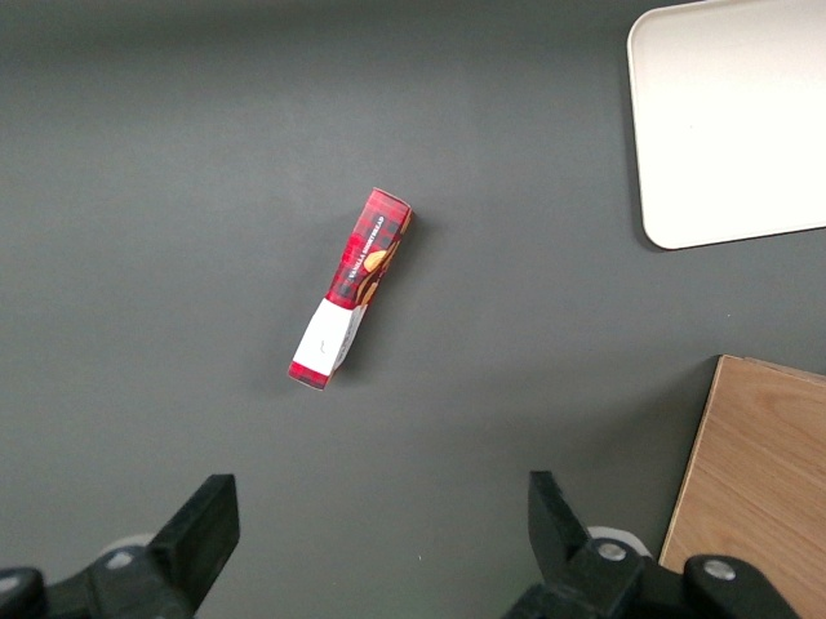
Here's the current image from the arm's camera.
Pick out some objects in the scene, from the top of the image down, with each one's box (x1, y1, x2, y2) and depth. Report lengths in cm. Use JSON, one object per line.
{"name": "white plastic tray", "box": [627, 0, 826, 249], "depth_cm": 56.7}
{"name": "red snack box", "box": [289, 188, 412, 389], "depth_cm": 50.0}

